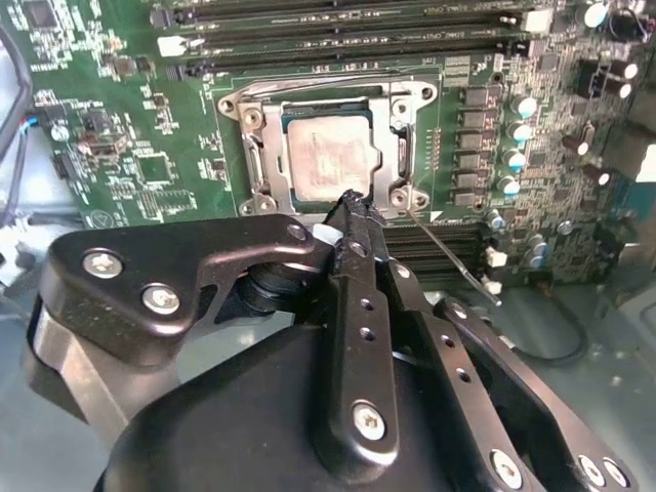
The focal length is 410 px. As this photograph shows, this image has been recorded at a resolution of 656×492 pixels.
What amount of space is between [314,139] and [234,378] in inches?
5.77

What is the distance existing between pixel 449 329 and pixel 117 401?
0.235ft

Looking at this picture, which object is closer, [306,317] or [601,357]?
[306,317]

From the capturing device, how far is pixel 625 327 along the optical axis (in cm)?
19.0

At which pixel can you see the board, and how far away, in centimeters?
(133,123), 19.9 centimeters

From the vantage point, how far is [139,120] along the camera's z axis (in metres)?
0.199

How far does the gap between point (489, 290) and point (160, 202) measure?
19.0cm

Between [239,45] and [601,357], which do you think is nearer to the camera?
[239,45]

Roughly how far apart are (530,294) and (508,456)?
0.200 m

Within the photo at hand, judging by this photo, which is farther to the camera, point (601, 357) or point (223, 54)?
point (601, 357)

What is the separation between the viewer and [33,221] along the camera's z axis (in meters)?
0.247

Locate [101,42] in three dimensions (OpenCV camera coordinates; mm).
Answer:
(-100, -90, 180)

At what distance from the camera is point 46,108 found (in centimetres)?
19.6

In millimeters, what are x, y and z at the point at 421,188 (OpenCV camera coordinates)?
(50, -30, 215)

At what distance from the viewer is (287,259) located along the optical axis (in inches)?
4.17

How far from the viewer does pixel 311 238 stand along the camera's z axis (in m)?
0.115

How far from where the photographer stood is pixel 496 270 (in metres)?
0.221

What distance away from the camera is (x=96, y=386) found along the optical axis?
0.064m
